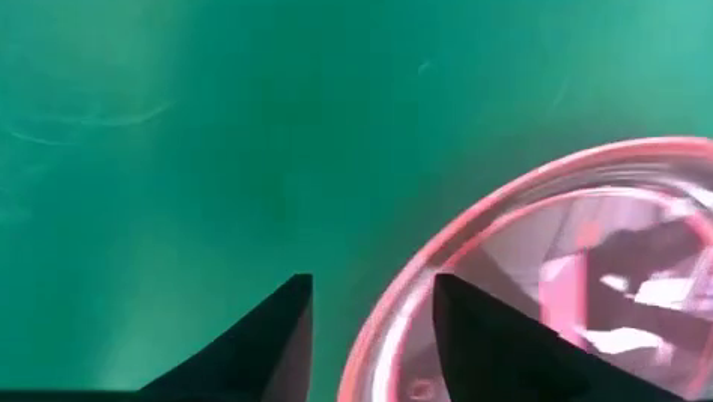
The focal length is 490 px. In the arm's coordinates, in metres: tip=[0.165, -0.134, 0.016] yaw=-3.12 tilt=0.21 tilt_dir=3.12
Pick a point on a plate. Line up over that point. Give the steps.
Plate: at (593, 307)
Spot straight below the gripper: (333, 225)
Gap right in the image ≈ 0.091 m
Gap up in the image ≈ -0.037 m
Image right, in the arm's axes = (cos(yaw), sin(yaw)) = (cos(-3.12), sin(-3.12)) = (-1.000, -0.022)
Image up, in the arm's axes = (-sin(yaw), cos(yaw)) = (0.022, -1.000)
Move = gap right × image right + gap up × image up = 0.091 × (-1.000, -0.022) + (-0.037) × (0.022, -1.000) = (-0.092, 0.035) m
New position = tip + move = (0.165, -0.134) + (-0.092, 0.035) = (0.073, -0.099) m
Length of the move = √((-0.092)² + 0.035²) = 0.098 m
Lined up before moving (within 0.02 m)? 0.098 ≥ 0.02, so no
